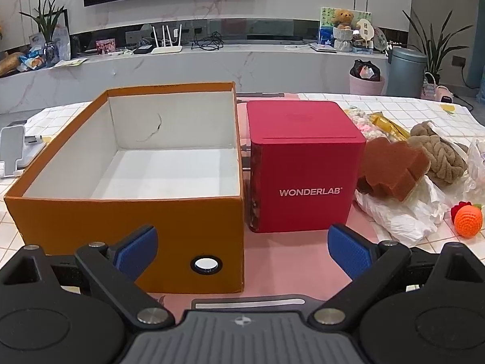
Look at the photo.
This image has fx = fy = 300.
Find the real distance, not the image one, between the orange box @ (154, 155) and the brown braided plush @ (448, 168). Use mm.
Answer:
450
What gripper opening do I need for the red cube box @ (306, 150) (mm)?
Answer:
110
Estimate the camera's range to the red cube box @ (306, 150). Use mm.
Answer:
279
